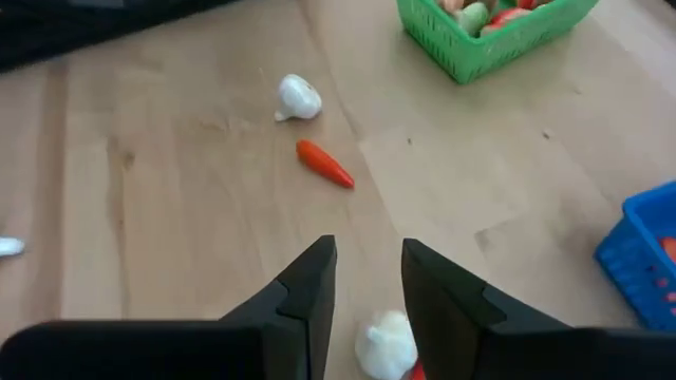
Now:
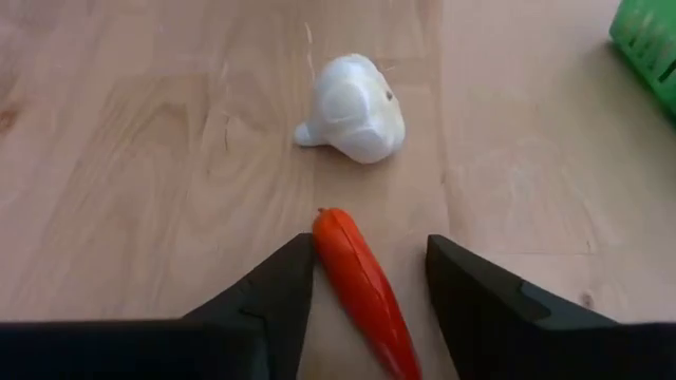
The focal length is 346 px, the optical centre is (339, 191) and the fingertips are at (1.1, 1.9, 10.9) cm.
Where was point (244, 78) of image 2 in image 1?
[238, 100]
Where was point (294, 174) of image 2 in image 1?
[280, 134]
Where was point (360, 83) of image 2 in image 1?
[296, 87]
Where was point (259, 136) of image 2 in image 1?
[257, 124]
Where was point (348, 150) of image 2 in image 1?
[301, 115]
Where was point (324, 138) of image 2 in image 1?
[290, 114]
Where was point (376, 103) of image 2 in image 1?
[305, 92]
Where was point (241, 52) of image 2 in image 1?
[230, 88]
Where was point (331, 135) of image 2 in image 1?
[292, 112]
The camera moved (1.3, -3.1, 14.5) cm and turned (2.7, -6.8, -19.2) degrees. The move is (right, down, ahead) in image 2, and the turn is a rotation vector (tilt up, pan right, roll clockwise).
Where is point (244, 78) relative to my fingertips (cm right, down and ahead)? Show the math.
Same point in image 1: (238, 100)
Lens distortion: small
With the camera's turn undone = (238, 100) rotated by (-2.7, 6.8, 19.2) degrees = (313, 98)
Shift in x = 313 - 244 = 69 px
Pixels from centre = 313 - 339 = -26 px
Depth = (focal length * move right - pixels from centre * move ahead) / shift = (346 * 1.3 - (-26) * 14.5) / 69 = (449.8 - (-377)) / 69 = 826.8 / 69 = 12.0 cm
Right of the camera = (x - centre x) * depth / focal length = (244 - 339) * 12.0 / 346 = -3.3 cm
Down from the camera = (y - centre y) * depth / focal length = (78 - 191) * 12.0 / 346 = -3.9 cm
From the fingertips = (right, down, depth) - fingertips = (-3.3, -3.9, 12.0) - (1.1, 1.9, 10.9) = (-4.4, -5.8, 1.1) cm
If I closed now, would that point be between the fingertips? no
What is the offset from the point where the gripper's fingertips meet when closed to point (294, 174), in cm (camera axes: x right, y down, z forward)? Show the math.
Same point in image 1: (280, 134)
Lens distortion: small
With the camera's turn undone = (280, 134) rotated by (-2.7, 6.8, 19.2) degrees = (340, 142)
Shift in x = 340 - 294 = 46 px
Pixels from centre = 340 - 339 = 1 px
Depth = (focal length * move right - pixels from centre * move ahead) / shift = (346 * 1.3 - 1 * 14.5) / 46 = (449.8 - 14.5) / 46 = 435.3 / 46 = 9.5 cm
Right of the camera = (x - centre x) * depth / focal length = (294 - 339) * 9.5 / 346 = -1.2 cm
Down from the camera = (y - centre y) * depth / focal length = (174 - 191) * 9.5 / 346 = -0.5 cm
From the fingertips = (right, down, depth) - fingertips = (-1.2, -0.5, 9.5) - (1.1, 1.9, 10.9) = (-2.3, -2.4, -1.4) cm
If I closed now, would that point be between the fingertips? no
